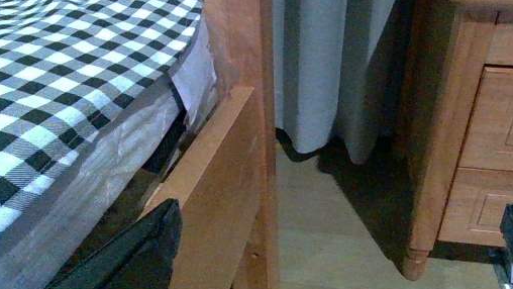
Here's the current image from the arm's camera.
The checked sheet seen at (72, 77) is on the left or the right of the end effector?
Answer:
left
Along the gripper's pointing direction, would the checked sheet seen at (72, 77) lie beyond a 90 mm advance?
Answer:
yes
